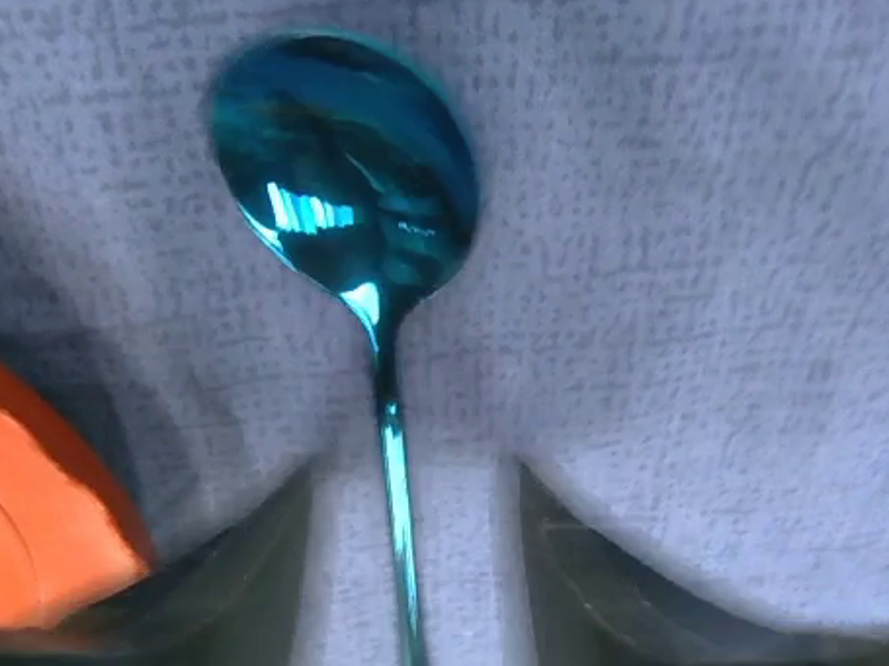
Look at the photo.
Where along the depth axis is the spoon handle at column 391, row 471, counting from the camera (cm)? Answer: 15.4 cm.
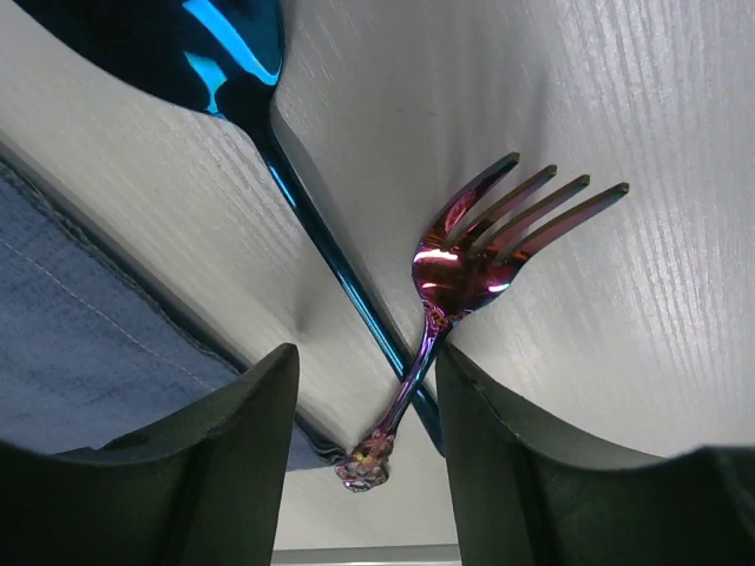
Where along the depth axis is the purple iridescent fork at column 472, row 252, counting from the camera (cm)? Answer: 10.9 cm.
